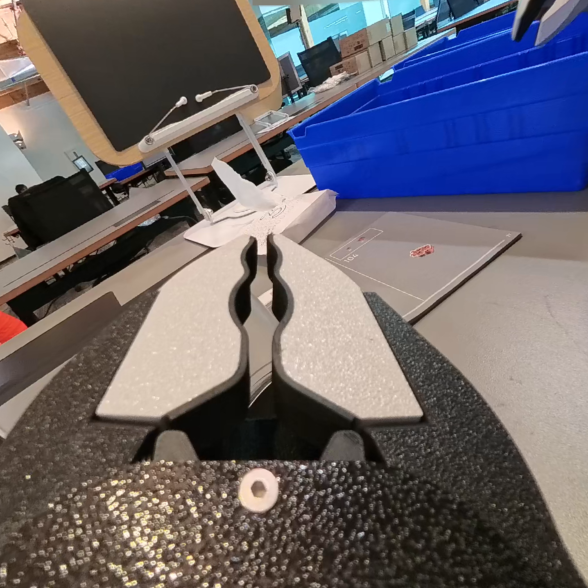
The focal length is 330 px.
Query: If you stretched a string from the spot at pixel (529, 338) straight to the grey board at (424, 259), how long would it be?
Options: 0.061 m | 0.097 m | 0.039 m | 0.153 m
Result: 0.097 m
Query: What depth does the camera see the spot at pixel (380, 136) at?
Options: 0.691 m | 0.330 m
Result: 0.330 m
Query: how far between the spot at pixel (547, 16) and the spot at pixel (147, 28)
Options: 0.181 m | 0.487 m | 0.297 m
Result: 0.487 m
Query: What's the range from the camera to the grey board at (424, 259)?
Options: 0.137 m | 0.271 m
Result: 0.271 m
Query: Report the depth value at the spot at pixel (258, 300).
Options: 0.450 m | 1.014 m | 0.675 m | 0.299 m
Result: 0.299 m
